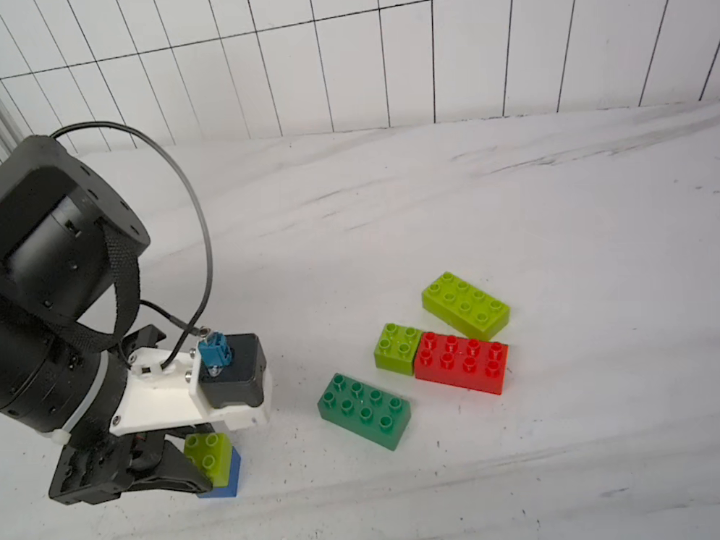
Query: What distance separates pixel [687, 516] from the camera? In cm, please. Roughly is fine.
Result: 32 cm
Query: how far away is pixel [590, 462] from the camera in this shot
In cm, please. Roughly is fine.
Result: 34 cm
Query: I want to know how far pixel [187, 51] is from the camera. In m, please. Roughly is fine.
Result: 0.66 m
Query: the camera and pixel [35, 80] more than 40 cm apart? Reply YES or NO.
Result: YES
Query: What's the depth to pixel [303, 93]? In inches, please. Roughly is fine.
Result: 26 in
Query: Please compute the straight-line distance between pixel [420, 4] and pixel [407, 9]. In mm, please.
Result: 15 mm
